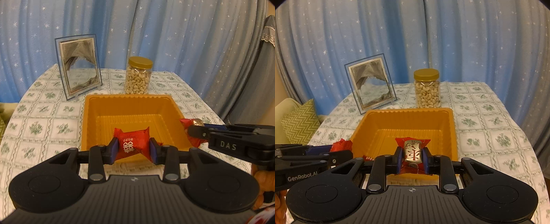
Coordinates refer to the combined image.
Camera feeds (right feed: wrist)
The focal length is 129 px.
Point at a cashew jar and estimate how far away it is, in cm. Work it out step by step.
Position in the image: (427, 89)
Opposite edges: (414, 88), (439, 87)
Size in the image = sqrt((439 - 414)^2 + (88 - 87)^2) = 25 px
True size ≈ 9.0 cm
Depth = focal length * true size / size in the image = 129 * 9.0 / 25 = 46.4 cm
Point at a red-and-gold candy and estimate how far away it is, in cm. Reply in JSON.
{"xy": [413, 151], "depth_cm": 13.1}
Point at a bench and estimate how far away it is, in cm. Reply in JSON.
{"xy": [489, 120], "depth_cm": 38.6}
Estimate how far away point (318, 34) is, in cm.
57.0
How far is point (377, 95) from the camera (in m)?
0.52
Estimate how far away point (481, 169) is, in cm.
7.2
